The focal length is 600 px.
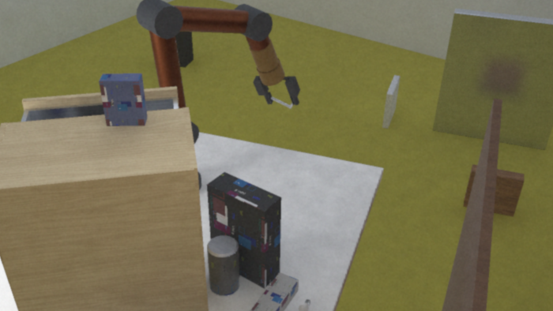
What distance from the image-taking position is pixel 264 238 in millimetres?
1223

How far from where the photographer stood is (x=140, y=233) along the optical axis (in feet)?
3.187

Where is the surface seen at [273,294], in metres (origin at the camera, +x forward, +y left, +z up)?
(1.244, 0.006, -0.291)

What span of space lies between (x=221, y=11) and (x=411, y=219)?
5.721ft

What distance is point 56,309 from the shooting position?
3.376ft

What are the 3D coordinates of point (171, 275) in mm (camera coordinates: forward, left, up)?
(1035, 184, -209)

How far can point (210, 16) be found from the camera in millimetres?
1394

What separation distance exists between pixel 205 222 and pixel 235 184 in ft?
0.890

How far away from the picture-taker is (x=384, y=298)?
242.8cm

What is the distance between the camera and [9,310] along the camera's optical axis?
48.82 inches

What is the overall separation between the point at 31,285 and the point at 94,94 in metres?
0.380

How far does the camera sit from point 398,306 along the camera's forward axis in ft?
7.855

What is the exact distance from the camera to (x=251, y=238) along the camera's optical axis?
1249 mm

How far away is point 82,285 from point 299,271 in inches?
20.25

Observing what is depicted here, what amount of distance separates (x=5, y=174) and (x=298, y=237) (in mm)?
734

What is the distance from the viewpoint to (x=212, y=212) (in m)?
1.289

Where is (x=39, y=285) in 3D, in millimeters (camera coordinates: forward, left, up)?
(991, 399, -219)

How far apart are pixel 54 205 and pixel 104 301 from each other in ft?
0.734
